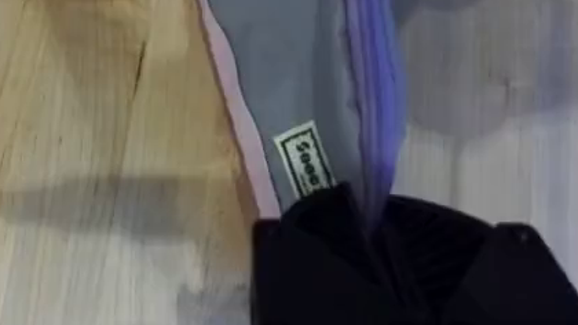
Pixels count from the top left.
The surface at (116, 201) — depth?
about 25.3 cm
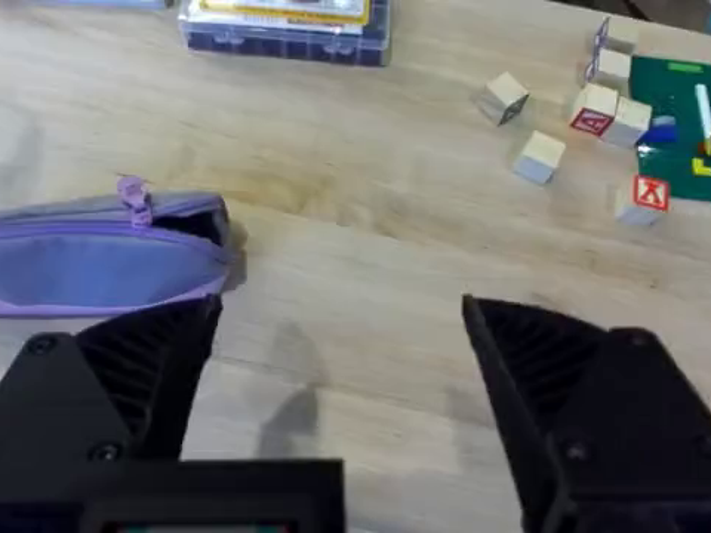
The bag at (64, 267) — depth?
about 36.5 cm
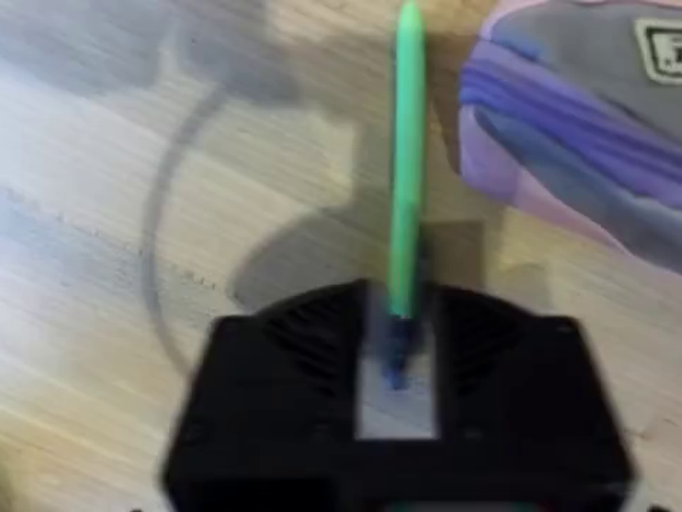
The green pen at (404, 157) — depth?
about 18.4 cm
